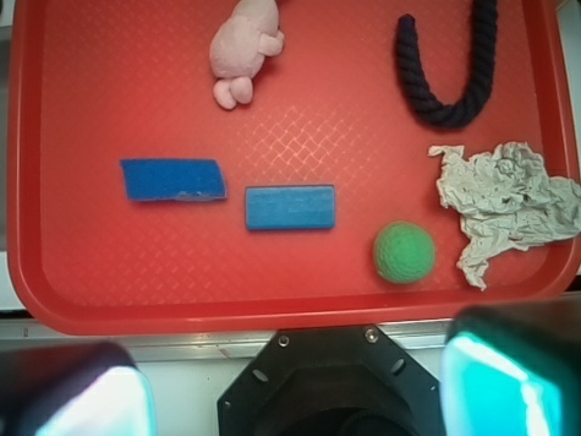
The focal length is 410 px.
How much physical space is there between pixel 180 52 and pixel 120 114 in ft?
0.207

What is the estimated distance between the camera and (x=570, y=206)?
26.9cm

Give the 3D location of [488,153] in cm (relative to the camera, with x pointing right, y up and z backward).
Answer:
(14.3, 4.6, -28.5)

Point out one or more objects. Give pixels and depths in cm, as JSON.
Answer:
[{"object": "red tray", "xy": [87, 293], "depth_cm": 28.4}]

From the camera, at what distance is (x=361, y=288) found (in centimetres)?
28.2

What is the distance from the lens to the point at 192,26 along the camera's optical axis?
297 mm

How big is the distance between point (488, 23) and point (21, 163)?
0.351 metres

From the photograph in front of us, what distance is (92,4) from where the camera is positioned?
29.9 centimetres

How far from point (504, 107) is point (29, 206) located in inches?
13.85

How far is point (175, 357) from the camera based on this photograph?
0.280 m

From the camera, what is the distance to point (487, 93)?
0.935 feet

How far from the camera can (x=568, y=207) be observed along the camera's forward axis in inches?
10.58

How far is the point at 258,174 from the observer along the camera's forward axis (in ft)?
0.945

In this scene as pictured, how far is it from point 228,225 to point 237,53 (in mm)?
115

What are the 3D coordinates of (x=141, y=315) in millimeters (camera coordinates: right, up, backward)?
(-102, -66, -275)
